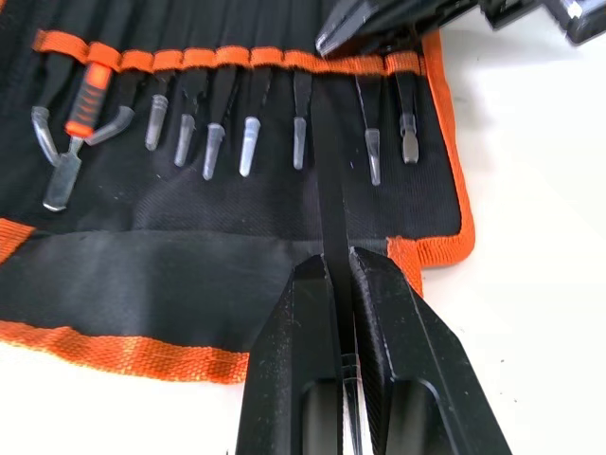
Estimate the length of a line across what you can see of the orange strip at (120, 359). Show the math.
Physical size ≈ 1.0 cm
Opposite edges: (119, 372), (124, 337)
Apparent size = √((124 − 119)² + (372 − 337)²) = 35 px
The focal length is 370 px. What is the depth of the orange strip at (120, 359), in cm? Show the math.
Distance from the camera = focal length × physical size ÷ apparent size = 370 × 1.0 ÷ 35 = 10.6 cm
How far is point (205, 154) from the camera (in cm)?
15.0
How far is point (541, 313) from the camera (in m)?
0.123
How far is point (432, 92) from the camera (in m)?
0.165
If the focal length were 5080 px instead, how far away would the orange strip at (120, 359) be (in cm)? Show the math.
Distance from the camera = focal length × physical size ÷ apparent size = 5080 × 1.0 ÷ 35 = 145.1 cm
